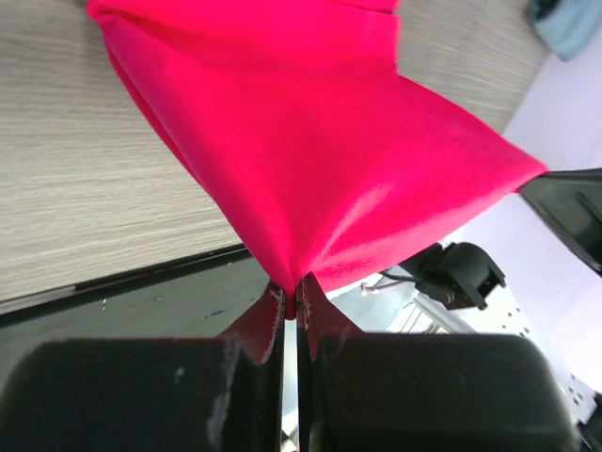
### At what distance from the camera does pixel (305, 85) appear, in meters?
0.225 meters.

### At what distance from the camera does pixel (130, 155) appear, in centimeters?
21.4 centimeters.

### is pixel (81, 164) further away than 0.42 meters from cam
Nope.

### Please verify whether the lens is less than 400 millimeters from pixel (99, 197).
Yep.

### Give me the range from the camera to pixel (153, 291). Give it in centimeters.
28.8 centimeters.

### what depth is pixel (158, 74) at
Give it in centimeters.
16.8 centimeters.

